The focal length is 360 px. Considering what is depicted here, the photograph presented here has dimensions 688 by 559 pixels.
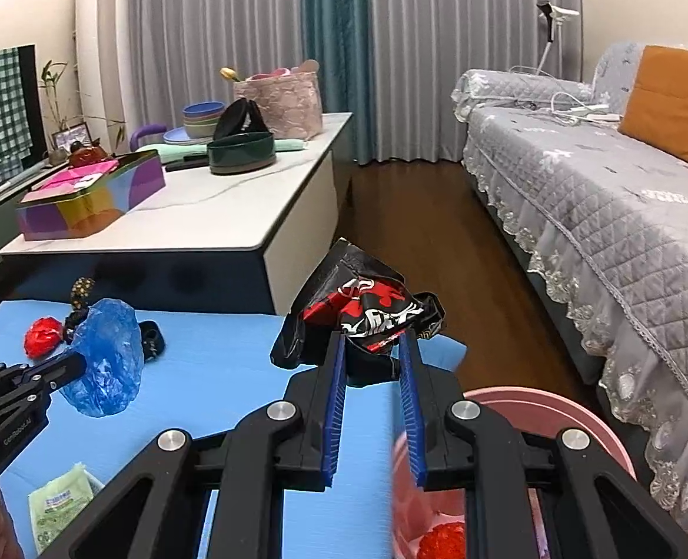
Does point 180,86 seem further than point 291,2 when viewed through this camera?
Yes

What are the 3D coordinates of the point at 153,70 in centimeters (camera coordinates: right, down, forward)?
(-131.3, -135.4, 187.8)

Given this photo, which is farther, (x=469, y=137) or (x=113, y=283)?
(x=469, y=137)

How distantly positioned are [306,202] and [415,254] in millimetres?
636

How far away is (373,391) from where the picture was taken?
332mm

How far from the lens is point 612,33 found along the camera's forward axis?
114.6 cm

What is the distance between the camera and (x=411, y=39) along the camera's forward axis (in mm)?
1705

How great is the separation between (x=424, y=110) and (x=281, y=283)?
1850 mm

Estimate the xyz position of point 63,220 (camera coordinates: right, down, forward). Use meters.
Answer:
(-0.445, -0.082, 0.439)

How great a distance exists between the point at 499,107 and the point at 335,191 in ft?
3.114

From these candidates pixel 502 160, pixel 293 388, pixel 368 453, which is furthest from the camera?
pixel 502 160

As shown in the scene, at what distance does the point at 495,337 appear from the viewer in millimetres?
802

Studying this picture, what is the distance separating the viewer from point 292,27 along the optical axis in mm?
1723

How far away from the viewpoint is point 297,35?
68.71 inches

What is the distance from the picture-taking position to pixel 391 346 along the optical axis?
4.92 inches

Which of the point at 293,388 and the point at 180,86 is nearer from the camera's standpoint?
the point at 293,388

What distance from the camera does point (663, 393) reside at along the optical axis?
0.328m

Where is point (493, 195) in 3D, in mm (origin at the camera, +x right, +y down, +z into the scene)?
(509, -286, 1138)

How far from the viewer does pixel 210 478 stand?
67 mm

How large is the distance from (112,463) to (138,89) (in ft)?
7.969

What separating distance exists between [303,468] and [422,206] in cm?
153.0

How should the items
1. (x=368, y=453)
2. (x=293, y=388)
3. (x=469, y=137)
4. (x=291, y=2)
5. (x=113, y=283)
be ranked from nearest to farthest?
(x=293, y=388)
(x=368, y=453)
(x=113, y=283)
(x=469, y=137)
(x=291, y=2)

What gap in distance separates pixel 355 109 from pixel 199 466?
213.1 cm
